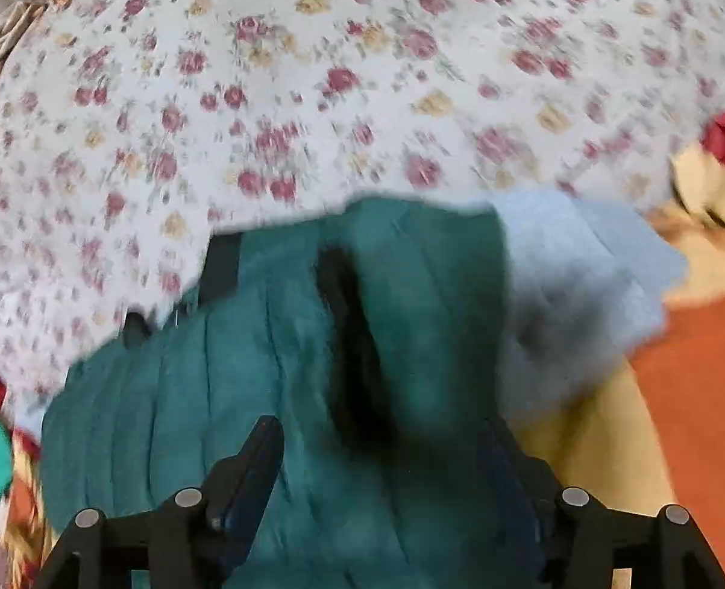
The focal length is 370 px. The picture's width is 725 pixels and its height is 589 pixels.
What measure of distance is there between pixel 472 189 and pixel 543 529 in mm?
262

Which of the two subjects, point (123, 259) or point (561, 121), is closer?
point (561, 121)

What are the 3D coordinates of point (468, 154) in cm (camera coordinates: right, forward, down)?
(8.3, 27.6, -11.3)

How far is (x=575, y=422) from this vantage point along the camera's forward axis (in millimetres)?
189

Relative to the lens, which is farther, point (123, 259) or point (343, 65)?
point (123, 259)

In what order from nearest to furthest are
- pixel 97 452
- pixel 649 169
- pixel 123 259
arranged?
pixel 97 452 → pixel 649 169 → pixel 123 259

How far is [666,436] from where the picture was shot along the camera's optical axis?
0.156 m

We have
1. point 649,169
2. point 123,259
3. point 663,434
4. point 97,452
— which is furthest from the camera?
point 123,259

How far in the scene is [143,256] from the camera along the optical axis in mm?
343

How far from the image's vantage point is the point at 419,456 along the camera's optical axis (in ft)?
0.519

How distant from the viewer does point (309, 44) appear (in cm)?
26.6

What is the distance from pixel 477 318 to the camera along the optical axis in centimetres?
18.7

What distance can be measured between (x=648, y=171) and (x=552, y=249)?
157mm

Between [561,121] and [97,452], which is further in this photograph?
[561,121]

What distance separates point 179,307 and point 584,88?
393 mm

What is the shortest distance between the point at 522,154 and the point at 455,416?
0.219m

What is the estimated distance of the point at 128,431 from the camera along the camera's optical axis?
207 millimetres

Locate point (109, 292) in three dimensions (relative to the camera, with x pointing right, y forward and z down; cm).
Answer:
(-29.5, 36.3, -0.9)

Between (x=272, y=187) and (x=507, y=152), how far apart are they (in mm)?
197

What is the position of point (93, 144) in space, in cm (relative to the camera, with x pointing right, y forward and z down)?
(-28.8, 30.1, -16.9)

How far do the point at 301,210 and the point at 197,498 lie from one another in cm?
26.6

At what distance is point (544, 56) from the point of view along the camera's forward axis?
0.246 m

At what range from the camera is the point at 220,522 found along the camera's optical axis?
0.207 ft
